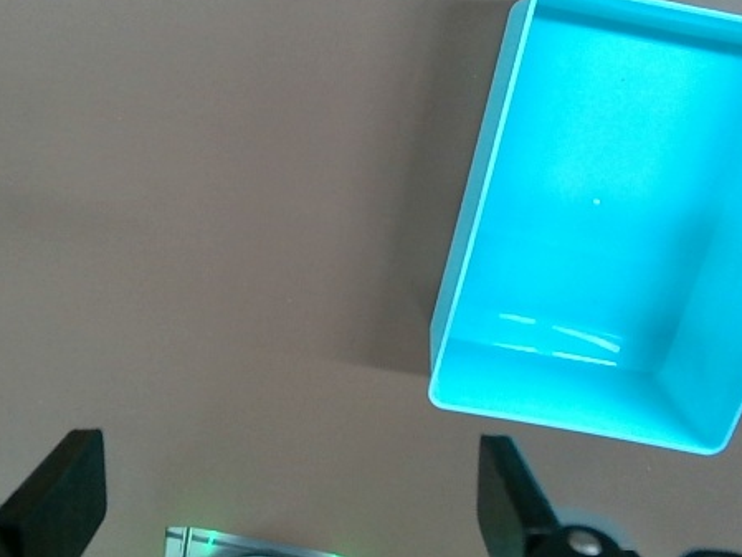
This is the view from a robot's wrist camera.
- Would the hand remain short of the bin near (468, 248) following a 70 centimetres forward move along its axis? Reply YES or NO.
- NO.
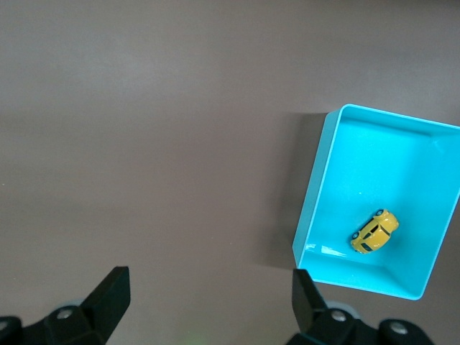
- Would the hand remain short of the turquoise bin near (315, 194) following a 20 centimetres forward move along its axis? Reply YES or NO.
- YES.
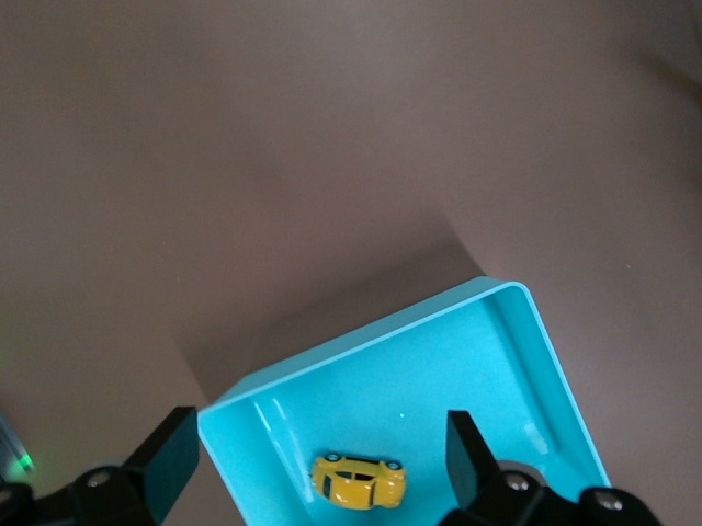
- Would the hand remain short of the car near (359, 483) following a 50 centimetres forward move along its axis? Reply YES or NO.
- NO.
